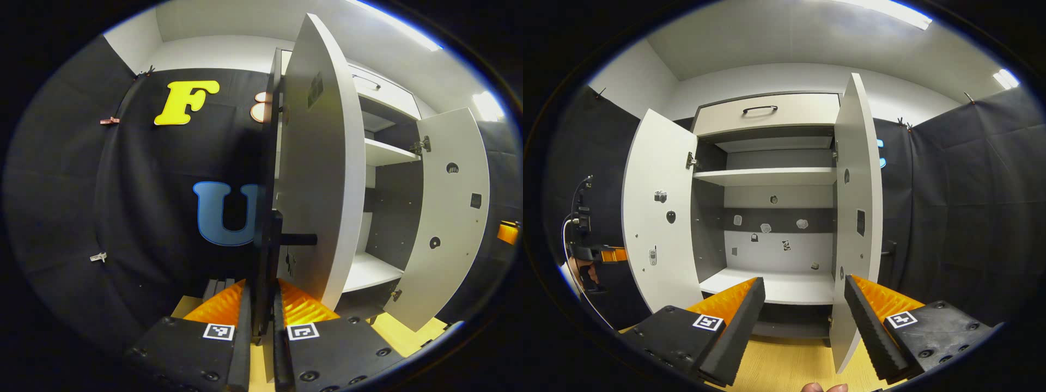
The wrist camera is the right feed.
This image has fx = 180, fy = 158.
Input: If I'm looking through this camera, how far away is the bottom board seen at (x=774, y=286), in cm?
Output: 58.5 cm
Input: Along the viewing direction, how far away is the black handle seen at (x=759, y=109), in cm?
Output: 52.8 cm
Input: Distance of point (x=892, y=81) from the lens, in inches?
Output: 51.7 in
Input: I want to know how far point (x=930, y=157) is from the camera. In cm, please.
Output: 81.5 cm
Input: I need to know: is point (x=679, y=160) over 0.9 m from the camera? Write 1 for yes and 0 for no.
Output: 0
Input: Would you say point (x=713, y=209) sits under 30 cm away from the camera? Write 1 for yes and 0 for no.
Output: 0
